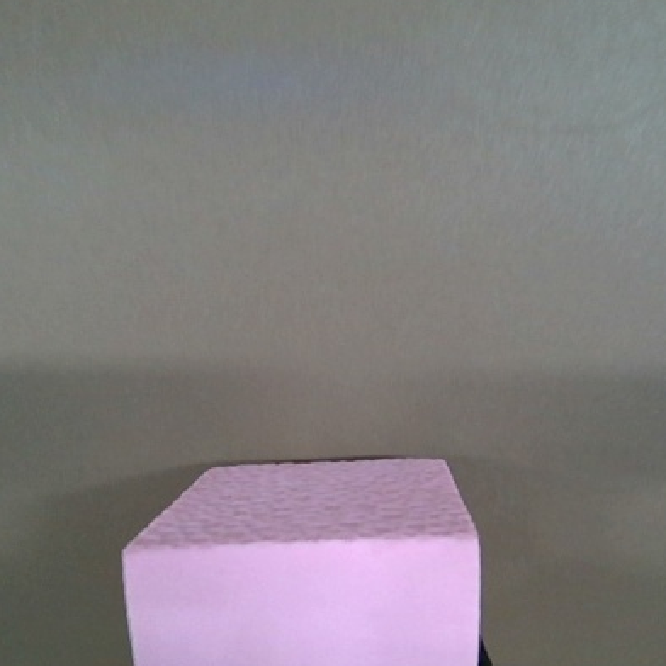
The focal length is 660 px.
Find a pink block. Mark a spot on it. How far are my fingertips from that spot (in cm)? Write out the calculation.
Where the fingertips would meet: at (326, 627), depth ≈ 16.4 cm
Pink block: at (303, 597), depth ≈ 10.9 cm
Ahead = object depth − fingertip depth = 10.9 − 16.4 = -5.5 cm
Right of the fingertips ≈ 0.0 cm
Down from the fingertips ≈ -2.5 cm
Straight-line distance = √(ahead² + right² + down²) = √((-5.5)² + 0.0² + (-2.5)²) = 6.0 cm
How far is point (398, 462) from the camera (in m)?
0.169
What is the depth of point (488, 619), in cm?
18.6
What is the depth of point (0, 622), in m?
0.184
